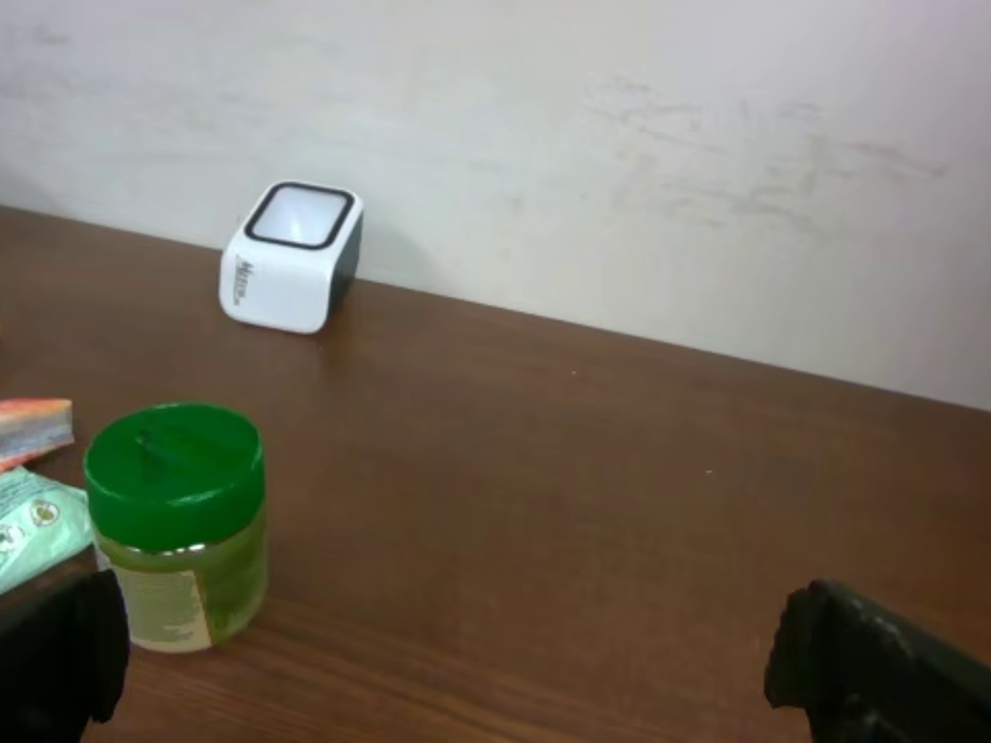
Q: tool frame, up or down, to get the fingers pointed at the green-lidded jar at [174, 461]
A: In the gripper's frame, the vertical direction toward the green-lidded jar at [174, 461] is down.
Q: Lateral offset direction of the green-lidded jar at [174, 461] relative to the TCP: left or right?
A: The lateral correction needed for the green-lidded jar at [174, 461] is to the left.
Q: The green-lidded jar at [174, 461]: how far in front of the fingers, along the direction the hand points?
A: The forward distance from the fingertips along the gripper's axis to the green-lidded jar at [174, 461] is 14.5 centimeters.
